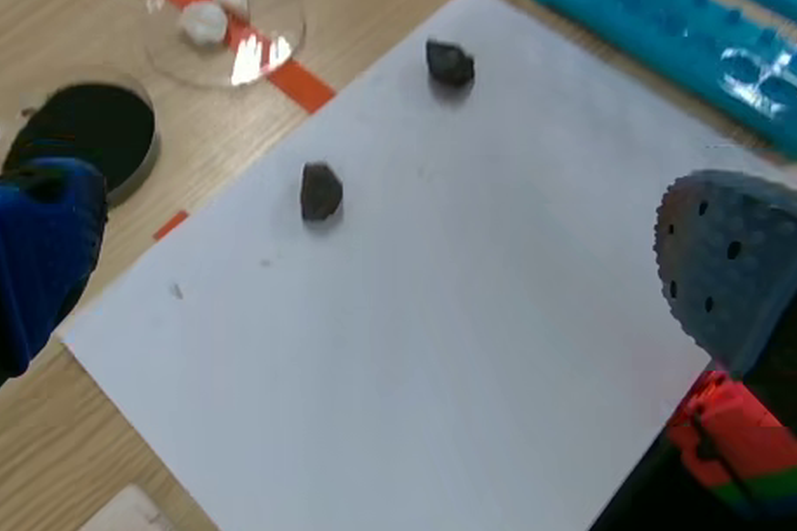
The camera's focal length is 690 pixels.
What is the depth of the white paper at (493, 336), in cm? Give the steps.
Real size ≈ 21.2 cm
Edges: (310, 119), (618, 485)
Apparent size = sqrt((618 - 310)^2 + (485 - 119)^2) = 478 px
Depth = focal length * real size / apparent size = 690 * 21.2 / 478 = 30.6 cm
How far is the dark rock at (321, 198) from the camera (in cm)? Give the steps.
Real size ≈ 2.7 cm
Edges: (321, 162), (321, 220)
Apparent size = 220 - 162 = 58 px
Depth = focal length * real size / apparent size = 690 * 2.7 / 58 = 32.1 cm
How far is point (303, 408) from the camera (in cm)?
28.3
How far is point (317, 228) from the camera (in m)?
0.324
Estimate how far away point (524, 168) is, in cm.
33.6
